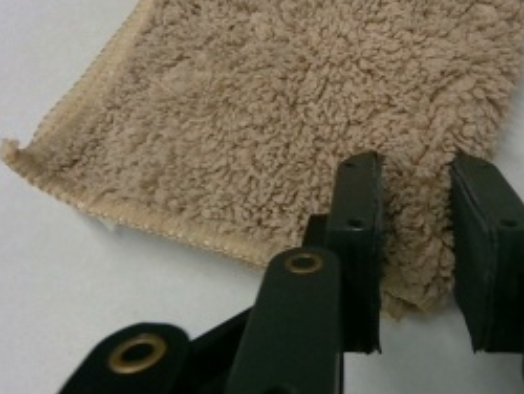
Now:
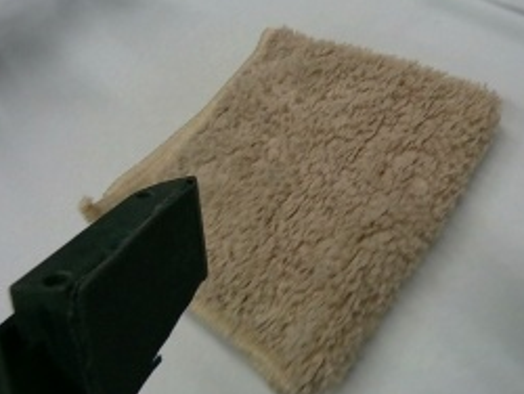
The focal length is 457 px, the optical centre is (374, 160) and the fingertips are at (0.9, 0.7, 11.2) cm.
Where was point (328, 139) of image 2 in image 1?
out of view
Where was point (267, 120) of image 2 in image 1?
out of view
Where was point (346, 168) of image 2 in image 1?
[372, 21]
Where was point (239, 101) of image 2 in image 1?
out of view
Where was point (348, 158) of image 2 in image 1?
[371, 8]
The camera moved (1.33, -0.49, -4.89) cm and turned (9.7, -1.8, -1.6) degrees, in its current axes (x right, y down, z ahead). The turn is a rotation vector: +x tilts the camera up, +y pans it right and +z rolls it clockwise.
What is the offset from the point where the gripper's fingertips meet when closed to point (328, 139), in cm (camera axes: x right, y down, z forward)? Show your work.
In image 1: out of view, so can't triangulate
Estimated depth ≈ 18.2 cm
Right of the camera = (x − centre x) × depth / focal length = (328 − 374) × 18.2 / 457 = -1.8 cm
Down from the camera = (y − centre y) × depth / focal length = (139 − 160) × 18.2 / 457 = -0.8 cm
Offset = (right, down, depth) − fingertips = (-1.8, -0.8, 18.2) − (0.9, 0.7, 11.2) = (-2.7, -1.5, 7.0) cm
If I closed now, would that point be between the fingertips? no
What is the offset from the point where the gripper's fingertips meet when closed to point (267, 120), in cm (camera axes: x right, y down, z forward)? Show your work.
In image 1: out of view, so can't triangulate
Estimated depth ≈ 19.7 cm
Right of the camera = (x − centre x) × depth / focal length = (267 − 374) × 19.7 / 457 = -4.6 cm
Down from the camera = (y − centre y) × depth / focal length = (120 − 160) × 19.7 / 457 = -1.7 cm
Offset = (right, down, depth) − fingertips = (-4.6, -1.7, 19.7) − (0.9, 0.7, 11.2) = (-5.5, -2.4, 8.5) cm
If I closed now, would that point be between the fingertips? no
